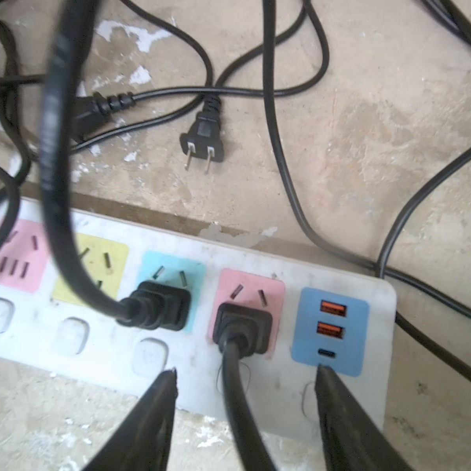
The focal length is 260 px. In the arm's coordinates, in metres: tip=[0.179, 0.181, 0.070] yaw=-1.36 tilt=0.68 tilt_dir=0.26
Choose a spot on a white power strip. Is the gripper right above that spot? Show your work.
White power strip: at (32, 322)
Going straight down, the gripper lands at: (245, 385)
Gap right in the image ≈ -0.111 m
Gap up in the image ≈ 0.016 m
Image right, in the arm's axes = (cos(yaw), sin(yaw)) = (cos(-1.36), sin(-1.36)) = (0.209, -0.978)
Image up, in the arm's axes = (-sin(yaw), cos(yaw)) = (0.978, 0.209)
Move = gap right × image right + gap up × image up = -0.111 × (0.209, -0.978) + 0.016 × (0.978, 0.209) = (-0.008, 0.112) m
Goal = tip + move = (0.179, 0.181) + (-0.008, 0.112) = (0.171, 0.293) m
Length of the move = √((-0.008)² + 0.112²) = 0.112 m
Lined up (within 0.02 m)? 0.112 ≥ 0.02, so no
